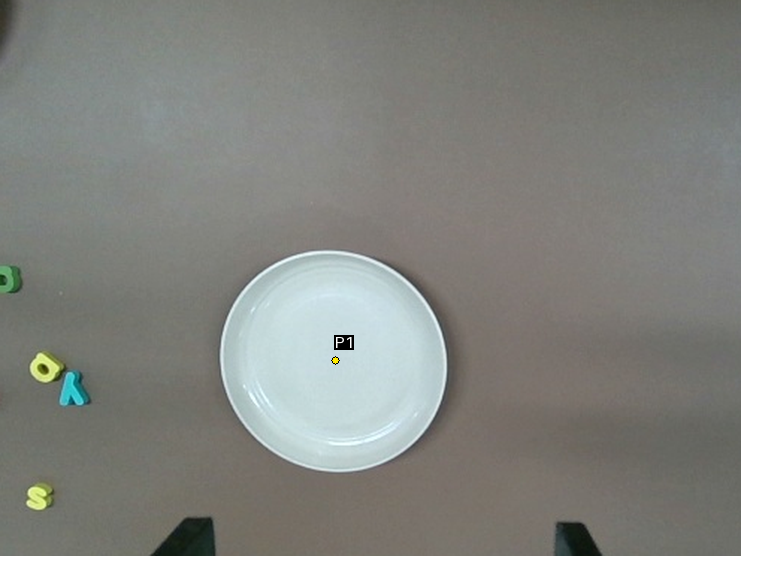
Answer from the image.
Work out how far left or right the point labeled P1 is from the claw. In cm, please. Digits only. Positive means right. -7.0
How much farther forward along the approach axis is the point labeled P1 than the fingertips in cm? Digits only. 36.0
